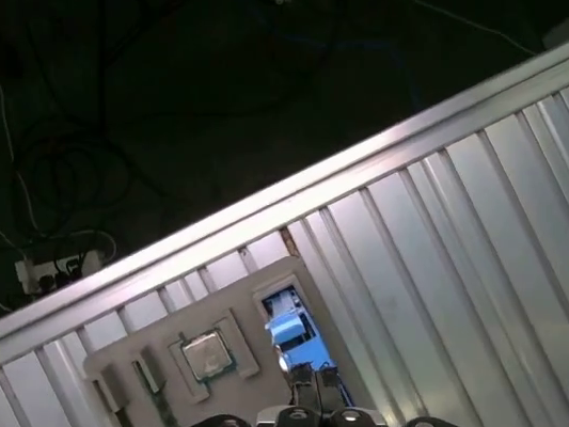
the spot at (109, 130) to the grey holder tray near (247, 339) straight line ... 101.6 cm.
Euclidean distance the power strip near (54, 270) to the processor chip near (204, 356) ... 98.2 cm.
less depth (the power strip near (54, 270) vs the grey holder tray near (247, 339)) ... The grey holder tray.
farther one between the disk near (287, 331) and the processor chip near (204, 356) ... The processor chip.
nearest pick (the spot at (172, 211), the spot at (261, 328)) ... The spot at (261, 328).
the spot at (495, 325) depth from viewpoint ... 37.6 cm.
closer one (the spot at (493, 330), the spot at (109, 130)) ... The spot at (493, 330).
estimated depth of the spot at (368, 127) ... 123.0 cm.
